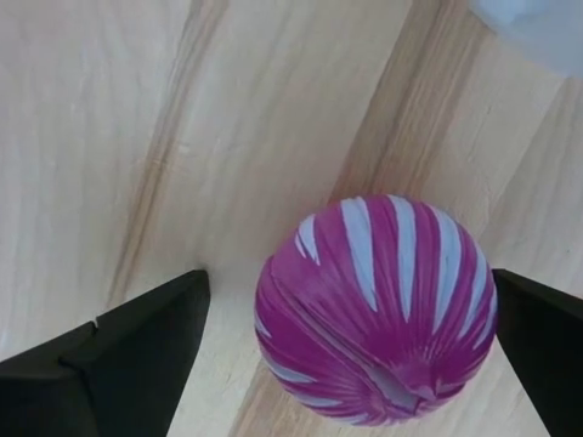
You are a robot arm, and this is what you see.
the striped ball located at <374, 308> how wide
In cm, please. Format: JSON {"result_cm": 4.8}
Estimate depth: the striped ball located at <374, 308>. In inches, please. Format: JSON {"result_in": 3.0}
